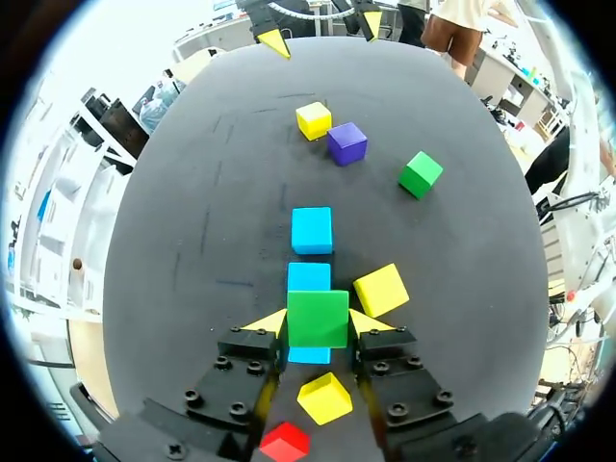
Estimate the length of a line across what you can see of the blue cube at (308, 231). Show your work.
True size ≈ 3.0 cm
Opposite edges: (292, 231), (332, 231)
Size in pixels = 332 - 292 = 40 px
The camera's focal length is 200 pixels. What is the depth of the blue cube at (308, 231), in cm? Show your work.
Distance = focal length × true size / size in pixels = 200 × 3.0 / 40 = 15.0 cm
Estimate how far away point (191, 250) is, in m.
0.184
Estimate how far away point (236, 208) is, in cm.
19.6
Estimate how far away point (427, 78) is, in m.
0.271
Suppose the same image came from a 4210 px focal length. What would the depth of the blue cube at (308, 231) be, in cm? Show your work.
Distance = focal length × true size / size in pixels = 4210 × 3.0 / 40 = 315.8 cm
